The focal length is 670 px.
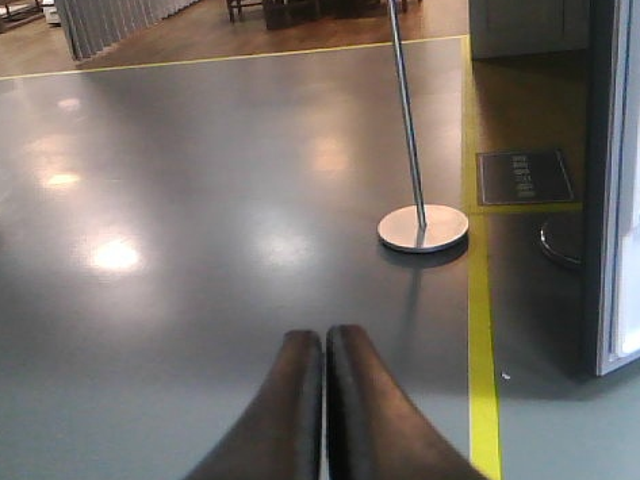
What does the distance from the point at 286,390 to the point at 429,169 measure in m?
2.395

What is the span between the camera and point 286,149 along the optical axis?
2.844m

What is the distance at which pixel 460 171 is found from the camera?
239.4cm

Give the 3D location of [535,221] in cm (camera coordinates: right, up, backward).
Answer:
(64.1, 5.6, -199.0)

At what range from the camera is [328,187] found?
2433 millimetres

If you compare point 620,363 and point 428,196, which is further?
point 428,196

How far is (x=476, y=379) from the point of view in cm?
144.4

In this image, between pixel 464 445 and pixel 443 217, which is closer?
pixel 464 445

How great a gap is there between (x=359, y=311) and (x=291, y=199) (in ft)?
2.532

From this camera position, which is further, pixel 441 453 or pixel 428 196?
pixel 428 196

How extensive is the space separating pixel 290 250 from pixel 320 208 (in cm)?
28.7

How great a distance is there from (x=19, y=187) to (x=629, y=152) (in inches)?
100.85

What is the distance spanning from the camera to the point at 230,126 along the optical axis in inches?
127.89

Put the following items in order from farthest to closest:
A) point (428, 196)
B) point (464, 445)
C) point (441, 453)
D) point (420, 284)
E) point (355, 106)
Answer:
point (355, 106)
point (428, 196)
point (420, 284)
point (464, 445)
point (441, 453)

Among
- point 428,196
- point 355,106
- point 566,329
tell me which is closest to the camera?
point 566,329

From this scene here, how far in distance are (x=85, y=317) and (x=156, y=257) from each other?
0.326m

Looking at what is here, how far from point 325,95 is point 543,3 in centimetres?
129.1

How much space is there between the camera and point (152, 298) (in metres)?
1.936

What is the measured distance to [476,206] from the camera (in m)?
2.131

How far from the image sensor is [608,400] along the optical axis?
4.384 ft

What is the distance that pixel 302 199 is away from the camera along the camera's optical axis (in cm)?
238.2

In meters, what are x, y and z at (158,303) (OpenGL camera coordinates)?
(-0.456, -0.180, -1.909)

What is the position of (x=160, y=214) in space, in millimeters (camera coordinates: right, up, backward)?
(-584, 94, -2443)
